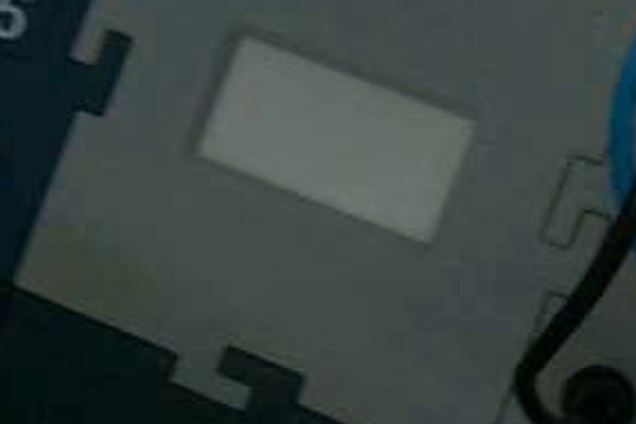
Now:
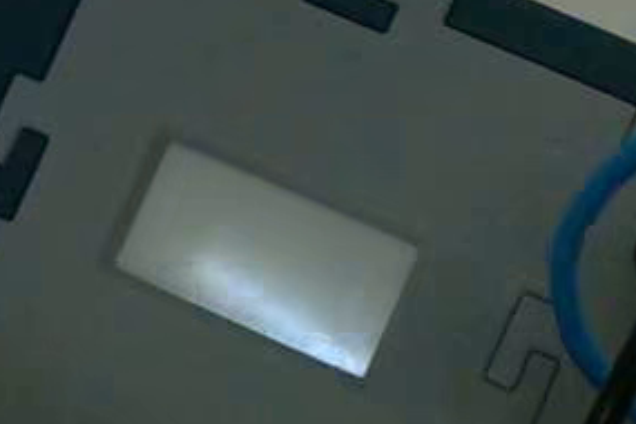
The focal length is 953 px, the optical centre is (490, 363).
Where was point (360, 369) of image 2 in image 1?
[425, 236]
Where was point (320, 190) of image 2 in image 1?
[381, 72]
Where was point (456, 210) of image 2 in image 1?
[508, 84]
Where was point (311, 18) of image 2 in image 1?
out of view
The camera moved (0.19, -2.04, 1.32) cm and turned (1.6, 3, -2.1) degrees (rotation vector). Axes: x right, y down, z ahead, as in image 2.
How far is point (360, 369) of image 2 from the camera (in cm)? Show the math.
Same point in image 1: (425, 236)
Lens distortion: small
Corrected for the turn = (425, 236) rotated by (-1.6, -3, 2.1) degrees = (379, 259)
Shift in y = 259 - 369 = -110 px
Pixels from centre = 259 - 363 = -104 px
Depth = (focal length * move down - pixels from centre * move ahead) / shift = (953 * (-2.04) - (-104) * 1.32) / (-110) = (-1944.12 - (-137.28)) / (-110) = -1806.84 / (-110) = 16.4 cm
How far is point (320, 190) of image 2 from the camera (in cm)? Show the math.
Same point in image 1: (381, 72)
Lens distortion: small
Corrected for the turn = (381, 72) rotated by (-1.6, -3, 2.1) degrees = (341, 94)
Shift in y = 94 - 190 = -96 px
Pixels from centre = 94 - 363 = -269 px
Depth = (focal length * move down - pixels from centre * move ahead) / shift = (953 * (-2.04) - (-269) * 1.32) / (-96) = (-1944.12 - (-355.08)) / (-96) = -1589.04 / (-96) = 16.6 cm
